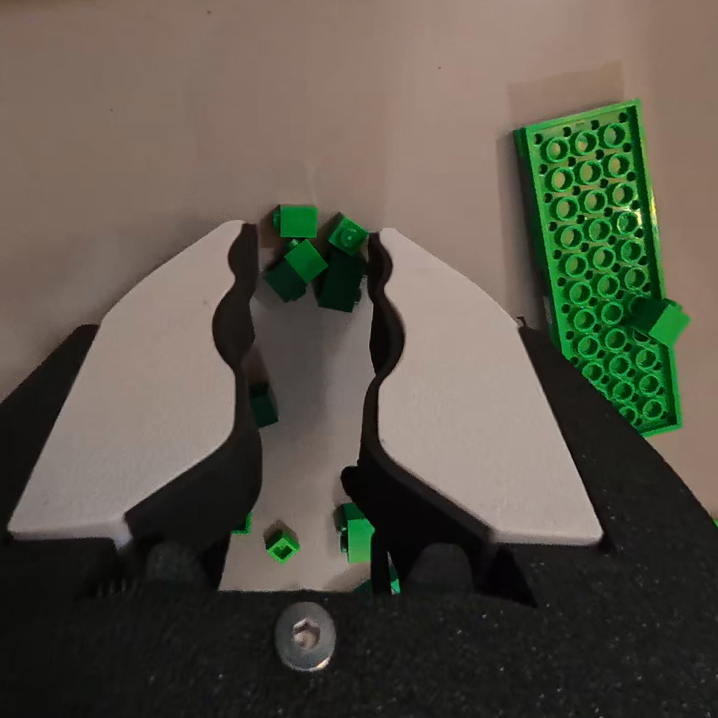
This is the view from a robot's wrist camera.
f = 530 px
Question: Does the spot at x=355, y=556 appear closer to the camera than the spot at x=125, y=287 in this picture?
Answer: no

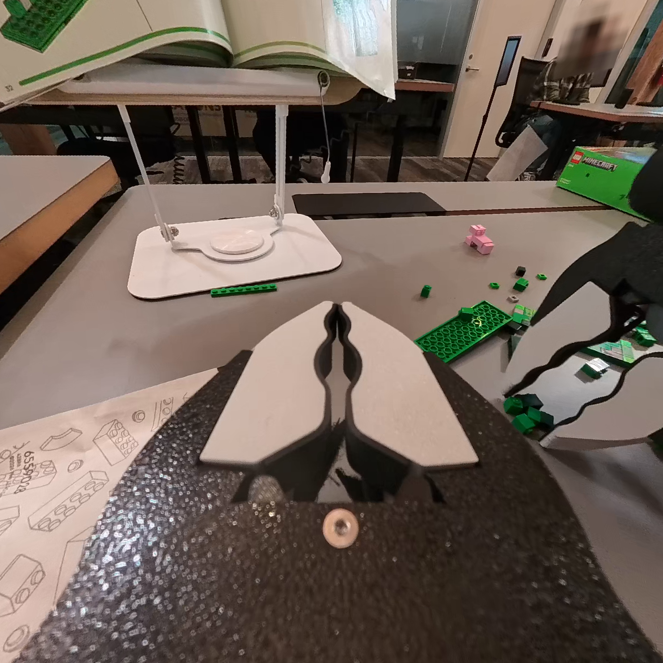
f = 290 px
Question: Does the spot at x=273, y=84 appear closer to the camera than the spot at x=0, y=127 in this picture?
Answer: yes

